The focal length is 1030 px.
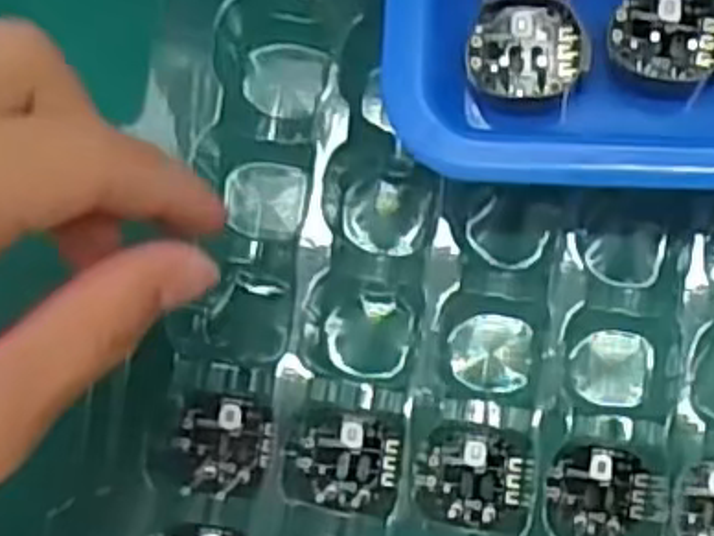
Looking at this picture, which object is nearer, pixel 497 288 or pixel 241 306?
pixel 497 288

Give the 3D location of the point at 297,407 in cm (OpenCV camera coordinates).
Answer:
(-1.4, 3.3, 24.8)

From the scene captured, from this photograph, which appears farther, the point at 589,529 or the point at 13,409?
the point at 589,529

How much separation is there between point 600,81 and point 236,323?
0.366 ft

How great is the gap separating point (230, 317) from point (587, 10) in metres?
0.119

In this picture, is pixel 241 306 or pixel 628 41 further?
pixel 241 306

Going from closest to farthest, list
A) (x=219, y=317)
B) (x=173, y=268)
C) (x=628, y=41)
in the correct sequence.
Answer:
(x=173, y=268)
(x=628, y=41)
(x=219, y=317)

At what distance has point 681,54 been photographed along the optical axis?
0.235m

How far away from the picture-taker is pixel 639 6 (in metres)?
0.236

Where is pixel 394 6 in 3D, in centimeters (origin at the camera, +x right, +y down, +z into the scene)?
(0.9, -5.8, 23.3)

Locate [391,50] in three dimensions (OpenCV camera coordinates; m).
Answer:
(0.008, -0.048, 0.232)

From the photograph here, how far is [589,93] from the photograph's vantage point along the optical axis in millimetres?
246

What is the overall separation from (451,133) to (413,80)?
0.57 inches

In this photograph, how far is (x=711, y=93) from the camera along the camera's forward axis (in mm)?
245

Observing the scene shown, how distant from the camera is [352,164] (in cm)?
27.1

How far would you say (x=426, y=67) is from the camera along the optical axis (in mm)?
232

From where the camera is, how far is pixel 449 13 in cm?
23.7

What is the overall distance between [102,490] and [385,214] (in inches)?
4.00

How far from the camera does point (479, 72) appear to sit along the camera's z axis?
24.2 centimetres

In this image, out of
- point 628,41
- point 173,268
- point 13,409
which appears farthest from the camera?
point 628,41

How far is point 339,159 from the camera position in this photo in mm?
270

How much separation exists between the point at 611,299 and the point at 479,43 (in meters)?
0.069

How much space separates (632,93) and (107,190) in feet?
0.420
